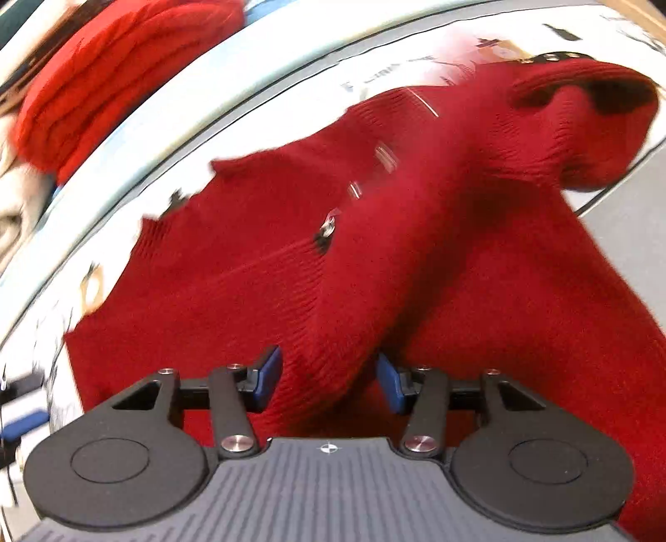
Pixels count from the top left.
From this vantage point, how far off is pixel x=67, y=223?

Roughly 42 centimetres from the viewpoint.

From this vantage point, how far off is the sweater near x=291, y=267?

Roughly 22 centimetres from the viewpoint.

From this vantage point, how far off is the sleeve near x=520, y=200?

Roughly 18 centimetres from the viewpoint.

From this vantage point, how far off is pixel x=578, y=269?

Roughly 15 centimetres from the viewpoint.

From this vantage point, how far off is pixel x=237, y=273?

Roughly 23 centimetres from the viewpoint.

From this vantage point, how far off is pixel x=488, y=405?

Roughly 7 centimetres from the viewpoint.

